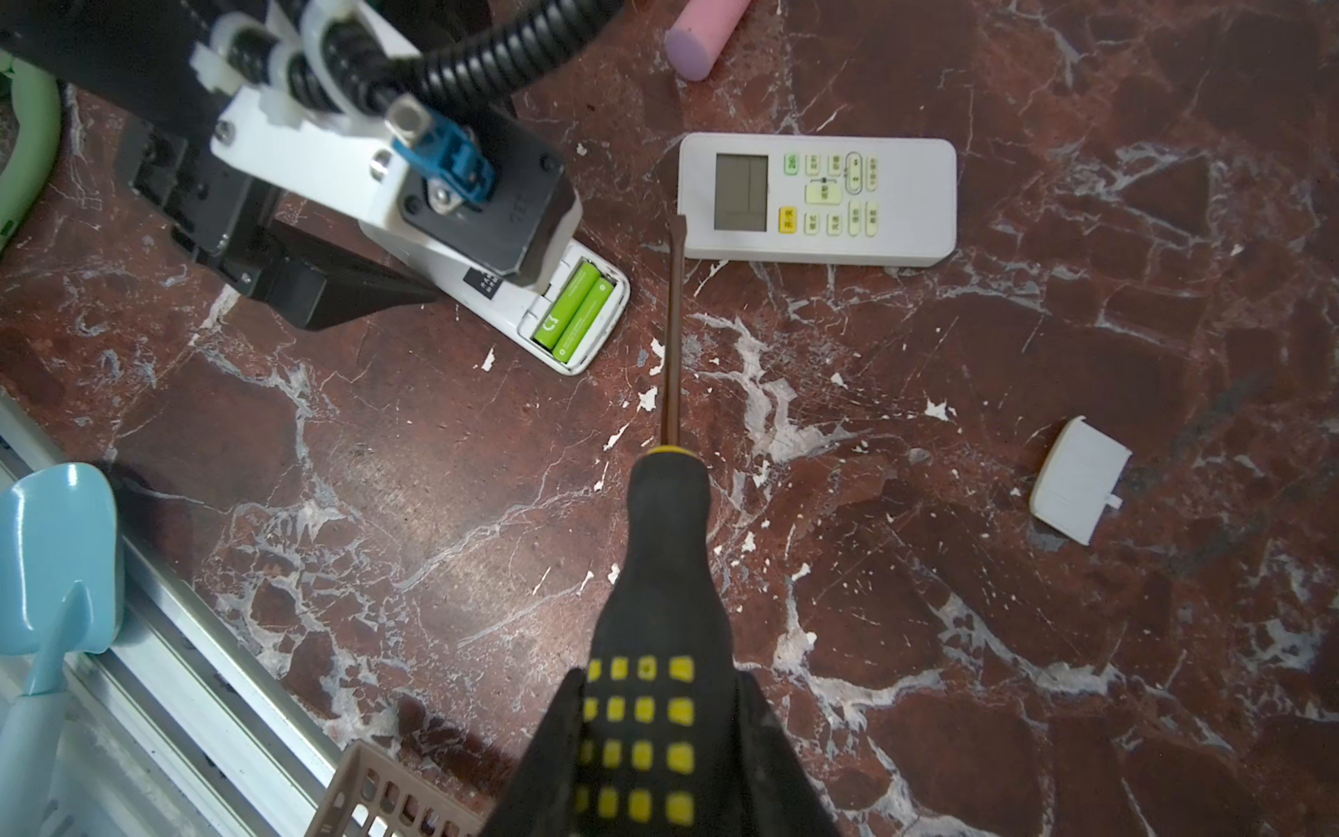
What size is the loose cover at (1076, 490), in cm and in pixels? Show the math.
Actual span ~ 4.8 cm
Opposite edges: (1054, 526), (1110, 437)
Span in the image = sqrt((1110 - 1054)**2 + (526 - 437)**2) = 105 px
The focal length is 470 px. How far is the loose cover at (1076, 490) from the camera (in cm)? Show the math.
Depth = focal length * actual span / span in the image = 470 * 4.8 / 105 = 21.5 cm
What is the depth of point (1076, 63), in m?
0.241
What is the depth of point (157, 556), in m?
0.239
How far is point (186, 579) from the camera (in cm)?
23.7
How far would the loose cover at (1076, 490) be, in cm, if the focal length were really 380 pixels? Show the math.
Depth = focal length * actual span / span in the image = 380 * 4.8 / 105 = 17.4 cm
